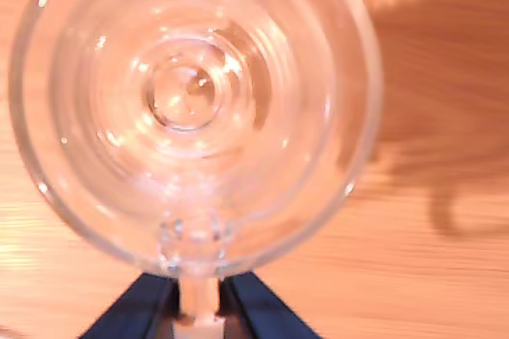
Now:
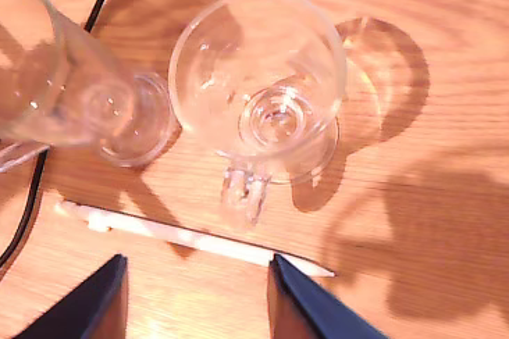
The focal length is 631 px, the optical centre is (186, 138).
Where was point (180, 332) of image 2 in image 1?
out of view
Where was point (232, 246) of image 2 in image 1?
out of view
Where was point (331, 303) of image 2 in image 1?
on the gripper
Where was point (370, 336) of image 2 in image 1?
on the gripper
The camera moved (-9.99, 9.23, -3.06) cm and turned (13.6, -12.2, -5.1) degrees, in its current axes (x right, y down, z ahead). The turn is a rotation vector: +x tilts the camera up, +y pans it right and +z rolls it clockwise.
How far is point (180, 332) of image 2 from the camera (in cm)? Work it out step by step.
In image 1: out of view, so can't triangulate
Depth ~ 32.2 cm
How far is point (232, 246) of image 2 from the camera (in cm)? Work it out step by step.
In image 1: out of view, so can't triangulate
Depth ~ 32.1 cm
